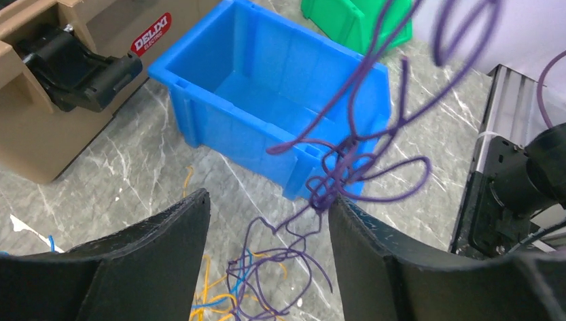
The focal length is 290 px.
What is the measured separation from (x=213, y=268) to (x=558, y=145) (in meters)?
0.383

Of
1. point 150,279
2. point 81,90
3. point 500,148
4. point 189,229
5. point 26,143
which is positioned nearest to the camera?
point 150,279

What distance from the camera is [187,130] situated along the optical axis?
33.2cm

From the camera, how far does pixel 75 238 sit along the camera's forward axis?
29.5cm

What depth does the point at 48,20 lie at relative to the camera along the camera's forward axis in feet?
0.693

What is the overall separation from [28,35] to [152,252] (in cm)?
21.7

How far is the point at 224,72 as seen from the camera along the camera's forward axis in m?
0.406

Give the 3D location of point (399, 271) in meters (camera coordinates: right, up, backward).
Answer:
(0.025, -0.024, -0.062)

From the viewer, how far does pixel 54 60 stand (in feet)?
0.710

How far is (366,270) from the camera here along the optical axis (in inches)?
3.33

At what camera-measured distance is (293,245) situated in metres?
0.332

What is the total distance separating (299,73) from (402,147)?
0.183 metres

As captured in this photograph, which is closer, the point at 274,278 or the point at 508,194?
the point at 274,278

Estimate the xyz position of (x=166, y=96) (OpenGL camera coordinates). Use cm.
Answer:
(-15.7, 8.6, -39.4)

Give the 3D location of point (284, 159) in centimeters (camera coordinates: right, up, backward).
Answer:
(0.1, 0.1, -28.9)

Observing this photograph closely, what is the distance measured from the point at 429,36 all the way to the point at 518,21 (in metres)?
0.136

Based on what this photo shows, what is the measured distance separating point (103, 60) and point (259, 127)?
0.464 feet

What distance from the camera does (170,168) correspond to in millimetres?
348

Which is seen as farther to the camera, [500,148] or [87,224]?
[500,148]

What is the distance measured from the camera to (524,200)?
14.28 inches

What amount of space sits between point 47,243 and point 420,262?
353 millimetres

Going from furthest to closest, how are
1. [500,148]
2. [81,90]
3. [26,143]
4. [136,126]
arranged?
1. [500,148]
2. [136,126]
3. [26,143]
4. [81,90]

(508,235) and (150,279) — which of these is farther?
(508,235)
